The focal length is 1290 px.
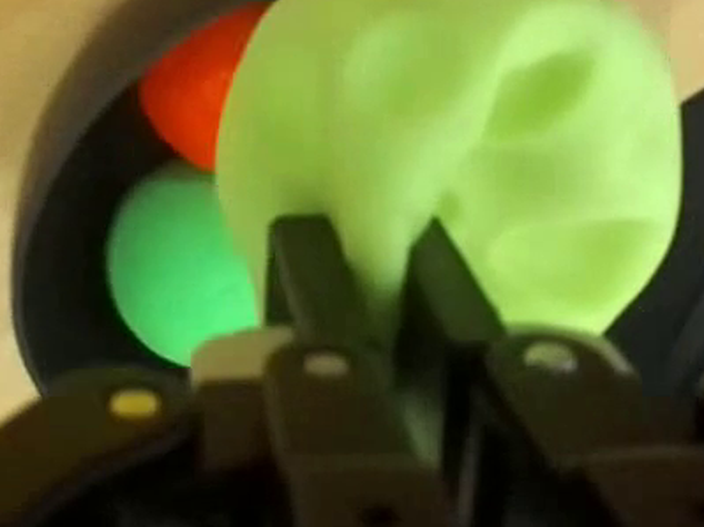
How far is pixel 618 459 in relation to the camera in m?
0.108

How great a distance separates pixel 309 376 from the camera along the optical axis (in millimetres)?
126

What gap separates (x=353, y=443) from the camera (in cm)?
11.3

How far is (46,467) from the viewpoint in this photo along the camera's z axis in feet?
0.358

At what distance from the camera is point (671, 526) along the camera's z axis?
0.100 metres

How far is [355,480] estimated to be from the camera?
4.04 inches

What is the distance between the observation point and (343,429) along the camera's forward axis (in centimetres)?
11.6

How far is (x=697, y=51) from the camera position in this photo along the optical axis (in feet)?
1.387
